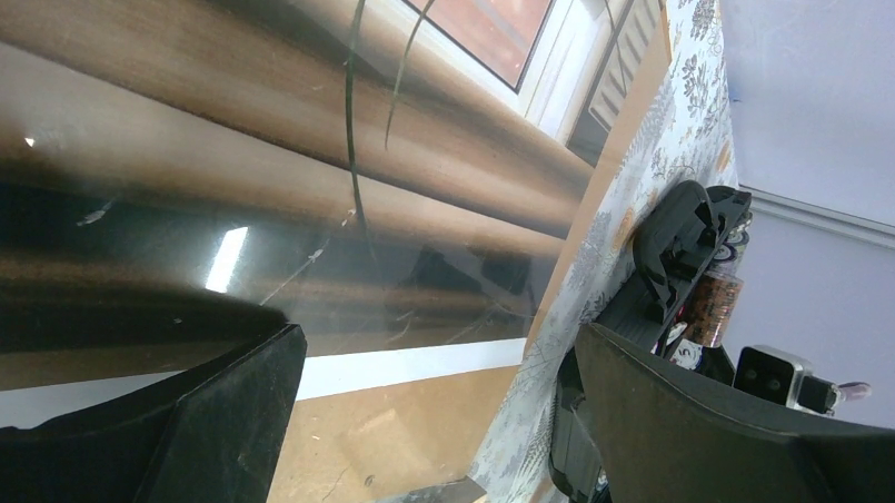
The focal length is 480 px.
1. What's the straight-line gap from fingertip to the pane?
[a] 10.5 cm
[b] 16.0 cm
a
